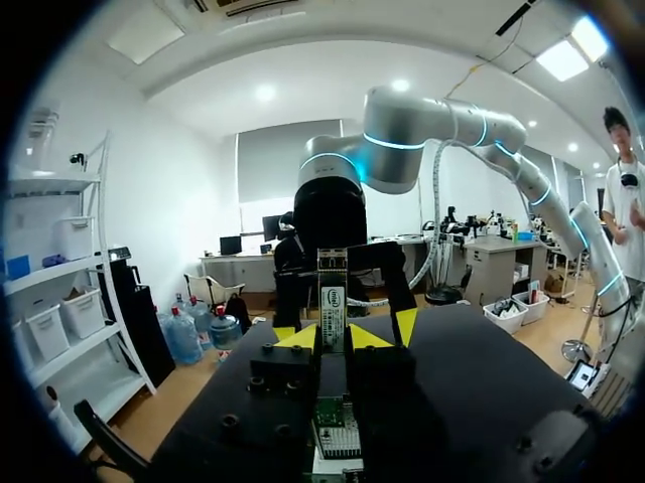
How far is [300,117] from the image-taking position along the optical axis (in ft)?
8.584

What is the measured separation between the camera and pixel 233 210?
302.6 centimetres

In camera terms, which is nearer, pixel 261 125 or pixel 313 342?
pixel 313 342

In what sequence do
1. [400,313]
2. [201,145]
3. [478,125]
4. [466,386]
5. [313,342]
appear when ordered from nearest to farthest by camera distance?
[313,342] < [400,313] < [466,386] < [478,125] < [201,145]

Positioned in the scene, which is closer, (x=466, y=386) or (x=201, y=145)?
(x=466, y=386)

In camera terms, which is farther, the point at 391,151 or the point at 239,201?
the point at 239,201

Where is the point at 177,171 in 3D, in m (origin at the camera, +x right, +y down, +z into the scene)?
(-1.887, -0.910, 1.962)

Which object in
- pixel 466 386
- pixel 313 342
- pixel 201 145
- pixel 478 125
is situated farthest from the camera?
pixel 201 145

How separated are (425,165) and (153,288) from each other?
3.797 meters

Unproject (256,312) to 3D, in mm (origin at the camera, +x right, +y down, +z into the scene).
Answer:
(-991, 865, 2542)

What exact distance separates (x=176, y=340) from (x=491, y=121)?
2106 millimetres

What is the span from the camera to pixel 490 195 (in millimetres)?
2666

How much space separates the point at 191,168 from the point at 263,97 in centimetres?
131.8

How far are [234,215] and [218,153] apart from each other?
3.616ft

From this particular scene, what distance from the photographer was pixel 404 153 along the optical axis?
0.893 feet

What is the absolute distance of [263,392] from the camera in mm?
62

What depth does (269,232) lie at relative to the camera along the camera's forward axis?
2.739 m

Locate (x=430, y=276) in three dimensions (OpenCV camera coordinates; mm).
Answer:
(1252, 385, 2485)

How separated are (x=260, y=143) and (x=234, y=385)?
10.765 feet

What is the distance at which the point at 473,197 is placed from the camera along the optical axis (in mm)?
2708

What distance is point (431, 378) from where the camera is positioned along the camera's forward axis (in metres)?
0.303

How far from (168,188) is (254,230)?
57.77 inches

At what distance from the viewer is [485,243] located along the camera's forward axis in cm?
180.2
